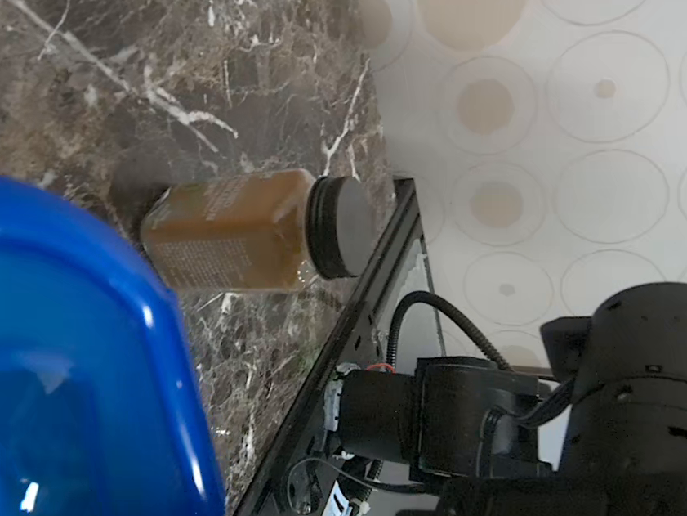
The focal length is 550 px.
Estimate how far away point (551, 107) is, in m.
0.572
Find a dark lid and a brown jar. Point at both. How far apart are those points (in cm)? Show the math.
Dark lid: pixel (340, 231), depth ~ 22.7 cm
Brown jar: pixel (231, 235), depth ~ 24.8 cm
Offset across the image ~ 4.6 cm
Depth offset = 24.8 - 22.7 = 2.1 cm
Distance = sqrt(offset across the image**2 + depth offset**2) = sqrt(4.6**2 + 2.1**2) = 5.1 cm
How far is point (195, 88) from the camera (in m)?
0.318
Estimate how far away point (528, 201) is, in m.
0.630
